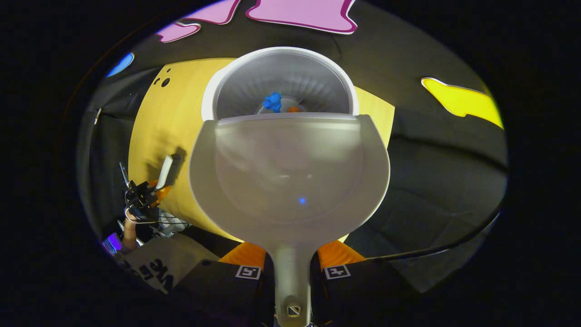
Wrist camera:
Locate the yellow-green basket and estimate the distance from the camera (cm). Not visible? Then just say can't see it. can't see it
